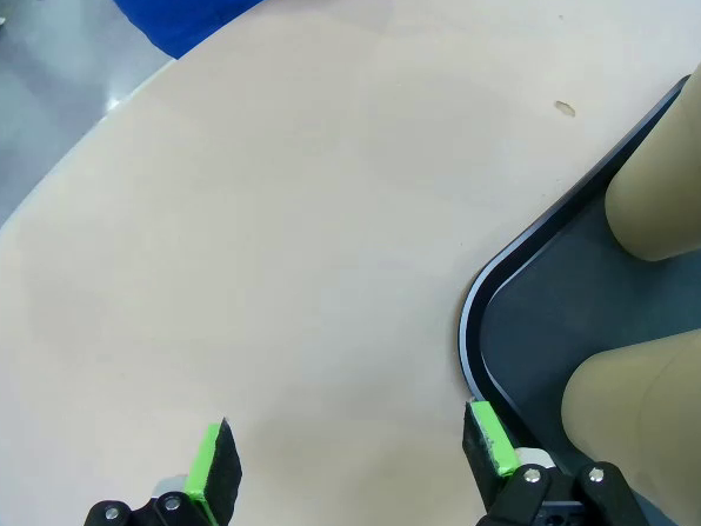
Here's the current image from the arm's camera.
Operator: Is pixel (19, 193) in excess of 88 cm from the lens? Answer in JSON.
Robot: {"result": true}
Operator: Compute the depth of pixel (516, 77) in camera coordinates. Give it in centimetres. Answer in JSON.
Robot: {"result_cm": 27.1}
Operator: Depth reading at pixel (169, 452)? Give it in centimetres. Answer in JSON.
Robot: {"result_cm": 24.6}
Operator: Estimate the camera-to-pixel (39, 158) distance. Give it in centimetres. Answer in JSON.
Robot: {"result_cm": 145.8}
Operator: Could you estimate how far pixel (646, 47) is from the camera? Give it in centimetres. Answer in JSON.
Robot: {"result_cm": 26.5}
